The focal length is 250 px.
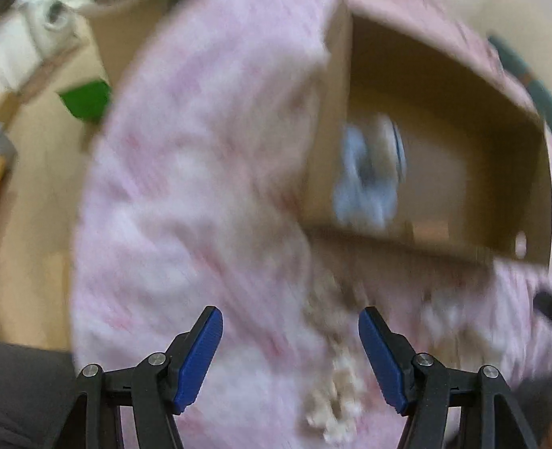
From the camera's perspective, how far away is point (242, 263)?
18.6cm

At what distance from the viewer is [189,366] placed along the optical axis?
0.247 ft

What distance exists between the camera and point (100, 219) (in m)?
0.204

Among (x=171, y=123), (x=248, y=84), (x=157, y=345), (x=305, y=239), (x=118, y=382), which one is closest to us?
(x=118, y=382)

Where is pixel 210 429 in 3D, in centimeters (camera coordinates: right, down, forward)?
(-5.0, 14.4, 12.7)

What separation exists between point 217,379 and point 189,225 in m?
0.122

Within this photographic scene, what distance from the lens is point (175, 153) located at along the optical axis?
0.754 ft

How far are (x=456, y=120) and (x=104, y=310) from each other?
0.424m

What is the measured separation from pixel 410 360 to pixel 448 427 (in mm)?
206

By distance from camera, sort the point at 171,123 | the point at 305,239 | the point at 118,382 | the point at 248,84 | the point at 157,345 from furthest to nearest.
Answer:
the point at 248,84 → the point at 171,123 → the point at 305,239 → the point at 157,345 → the point at 118,382

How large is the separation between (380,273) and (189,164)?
0.207 m

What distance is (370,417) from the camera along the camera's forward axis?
0.474 ft

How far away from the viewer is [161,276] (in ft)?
0.572

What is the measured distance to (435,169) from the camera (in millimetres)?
237

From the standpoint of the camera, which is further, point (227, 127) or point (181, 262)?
point (227, 127)

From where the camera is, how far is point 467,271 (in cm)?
21.9

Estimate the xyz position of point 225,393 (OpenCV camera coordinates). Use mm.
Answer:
(-40, 123, 149)

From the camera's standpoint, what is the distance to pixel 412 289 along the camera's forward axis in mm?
206

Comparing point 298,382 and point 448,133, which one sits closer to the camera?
point 298,382

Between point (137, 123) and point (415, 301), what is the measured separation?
33.9cm

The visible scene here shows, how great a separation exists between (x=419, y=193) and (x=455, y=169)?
0.073 meters

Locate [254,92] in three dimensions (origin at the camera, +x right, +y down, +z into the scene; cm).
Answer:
(-2.7, -15.7, 26.4)

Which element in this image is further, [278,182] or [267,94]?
[267,94]
